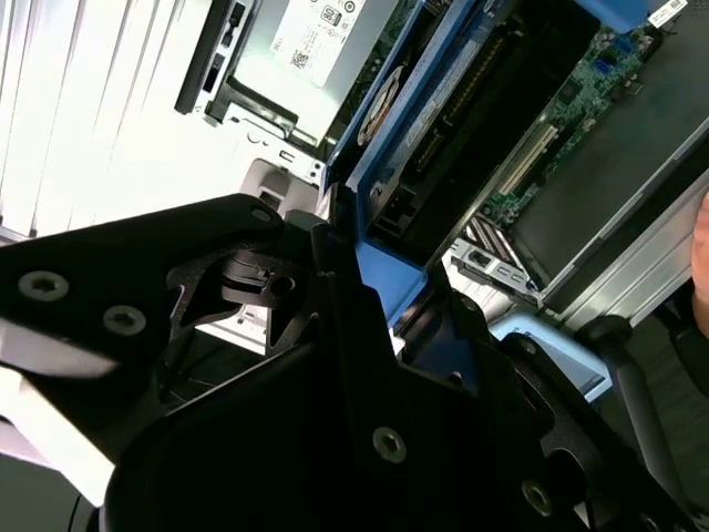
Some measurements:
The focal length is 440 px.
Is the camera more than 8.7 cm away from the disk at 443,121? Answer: yes
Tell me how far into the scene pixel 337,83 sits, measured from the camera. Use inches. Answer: Around 12.1 in.
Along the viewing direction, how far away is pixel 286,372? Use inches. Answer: Close to 3.1 in.
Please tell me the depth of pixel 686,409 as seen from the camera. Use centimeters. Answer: Close to 181.5 cm.
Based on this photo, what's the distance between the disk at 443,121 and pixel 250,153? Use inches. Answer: The distance is about 15.9 in.
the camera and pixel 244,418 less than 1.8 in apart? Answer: no
